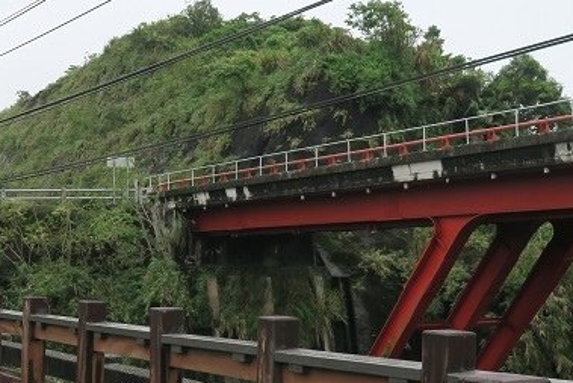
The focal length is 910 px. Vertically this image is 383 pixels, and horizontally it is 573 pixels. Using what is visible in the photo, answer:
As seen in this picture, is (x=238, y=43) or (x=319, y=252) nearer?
(x=319, y=252)

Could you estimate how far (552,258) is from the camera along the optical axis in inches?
770

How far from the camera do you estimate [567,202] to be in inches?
697

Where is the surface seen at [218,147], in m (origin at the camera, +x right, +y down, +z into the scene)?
(-3.16, -2.02, 42.43)

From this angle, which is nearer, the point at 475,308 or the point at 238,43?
the point at 475,308

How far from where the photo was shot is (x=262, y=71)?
44233mm

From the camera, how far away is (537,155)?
17.8 m

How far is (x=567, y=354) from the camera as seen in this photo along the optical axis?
27894mm

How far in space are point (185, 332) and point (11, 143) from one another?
63005mm

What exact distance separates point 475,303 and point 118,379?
14.6 metres

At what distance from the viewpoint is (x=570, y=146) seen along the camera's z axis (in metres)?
17.2

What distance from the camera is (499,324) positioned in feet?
67.3

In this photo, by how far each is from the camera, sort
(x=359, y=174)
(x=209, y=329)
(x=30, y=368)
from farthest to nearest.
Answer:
(x=209, y=329) > (x=359, y=174) > (x=30, y=368)

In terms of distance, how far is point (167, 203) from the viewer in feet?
105

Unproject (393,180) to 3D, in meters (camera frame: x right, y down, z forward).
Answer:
(2.52, -0.24, 21.36)

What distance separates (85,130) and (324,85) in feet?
78.5

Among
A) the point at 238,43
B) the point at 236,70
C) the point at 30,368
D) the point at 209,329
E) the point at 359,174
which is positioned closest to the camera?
the point at 30,368

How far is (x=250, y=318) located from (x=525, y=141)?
48.2 ft

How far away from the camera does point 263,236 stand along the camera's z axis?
31697 mm

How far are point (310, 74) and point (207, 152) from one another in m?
6.15

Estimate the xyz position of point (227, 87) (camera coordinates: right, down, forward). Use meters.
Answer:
(-2.81, -4.95, 43.64)

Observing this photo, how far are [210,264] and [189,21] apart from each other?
136 feet

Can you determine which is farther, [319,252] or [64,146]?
[64,146]
